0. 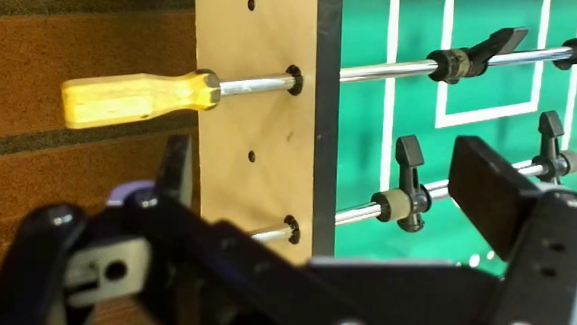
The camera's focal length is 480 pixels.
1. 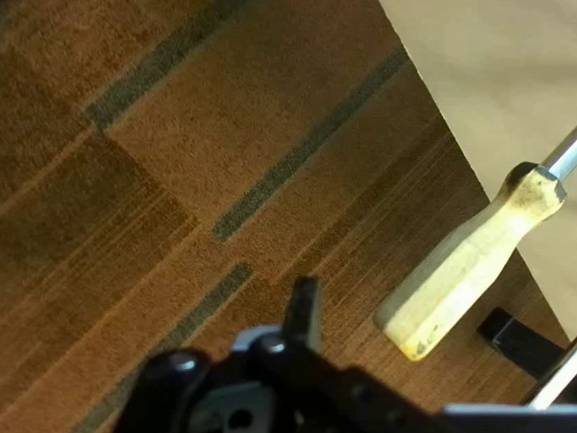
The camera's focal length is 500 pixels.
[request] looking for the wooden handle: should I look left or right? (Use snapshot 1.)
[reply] right
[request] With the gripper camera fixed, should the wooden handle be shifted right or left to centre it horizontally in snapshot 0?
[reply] right
